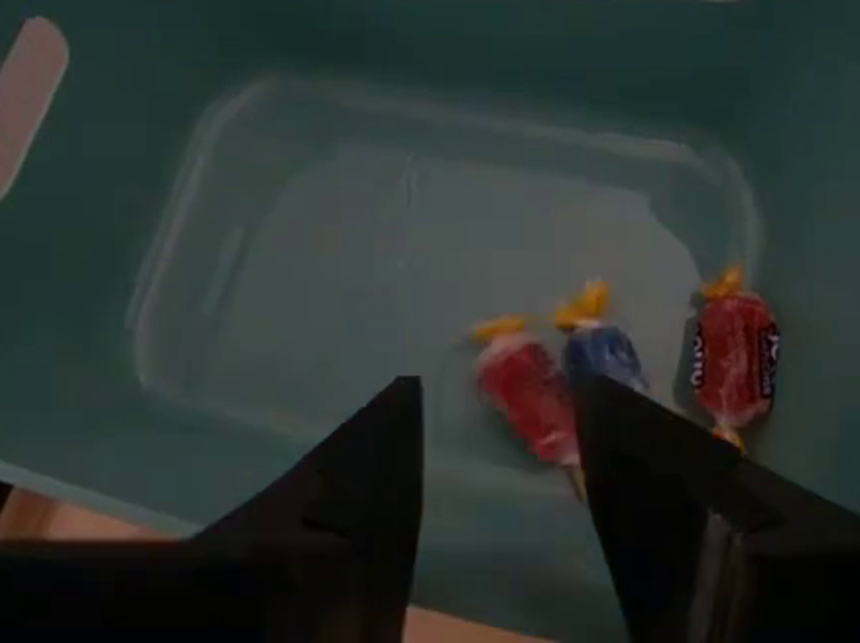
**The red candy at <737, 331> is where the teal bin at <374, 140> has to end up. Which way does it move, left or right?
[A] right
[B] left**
[A] right

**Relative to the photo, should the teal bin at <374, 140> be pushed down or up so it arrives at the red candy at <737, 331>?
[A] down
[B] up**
[A] down

